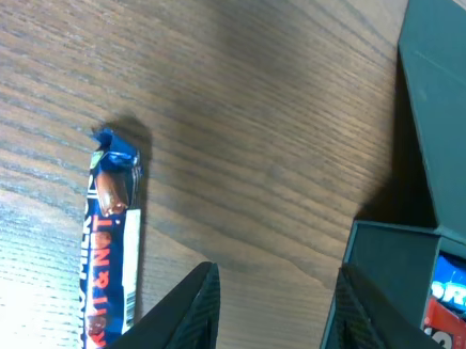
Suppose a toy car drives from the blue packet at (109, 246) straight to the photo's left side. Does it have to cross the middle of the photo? no
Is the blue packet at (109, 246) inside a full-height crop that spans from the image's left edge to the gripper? yes
